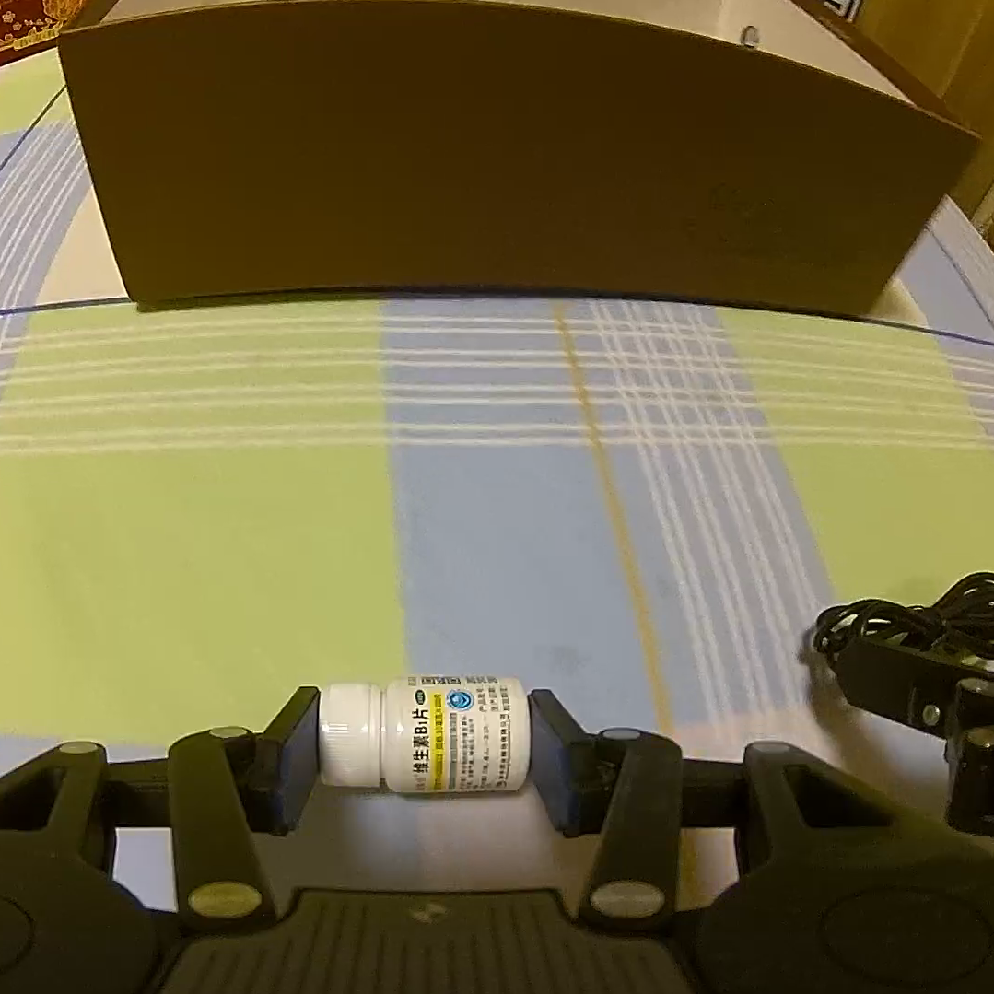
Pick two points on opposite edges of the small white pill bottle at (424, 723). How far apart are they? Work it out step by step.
True size: about 2.6 cm
Opposite edges: (424, 675), (424, 792)
Size in pixels = 792 - 675 = 117 px
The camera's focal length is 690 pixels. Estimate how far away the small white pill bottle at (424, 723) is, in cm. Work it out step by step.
Depth = focal length * true size / size in pixels = 690 * 2.6 / 117 = 15.3 cm
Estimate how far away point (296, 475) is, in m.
0.211
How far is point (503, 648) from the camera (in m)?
0.188
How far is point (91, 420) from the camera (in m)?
0.215
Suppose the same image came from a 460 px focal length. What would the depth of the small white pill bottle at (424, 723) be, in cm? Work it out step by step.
Depth = focal length * true size / size in pixels = 460 * 2.6 / 117 = 10.2 cm
